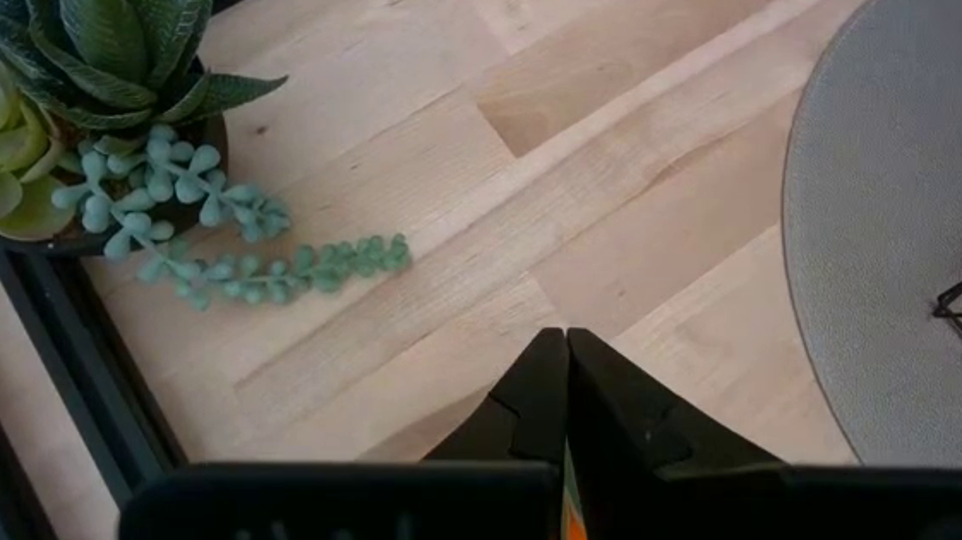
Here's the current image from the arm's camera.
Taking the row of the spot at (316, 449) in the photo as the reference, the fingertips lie above it.
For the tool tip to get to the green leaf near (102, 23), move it 13.0 cm to the left, 6.7 cm up and 7.9 cm forward.
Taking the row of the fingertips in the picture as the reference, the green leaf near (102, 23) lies above it.
